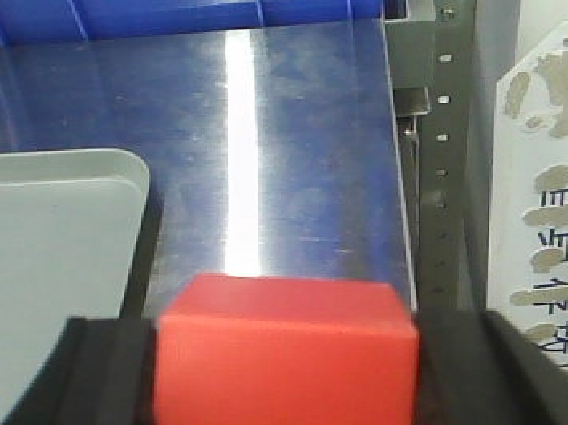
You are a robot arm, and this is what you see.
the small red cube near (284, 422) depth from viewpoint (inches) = 4.1
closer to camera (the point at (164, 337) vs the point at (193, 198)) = point at (164, 337)
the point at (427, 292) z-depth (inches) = 39.3
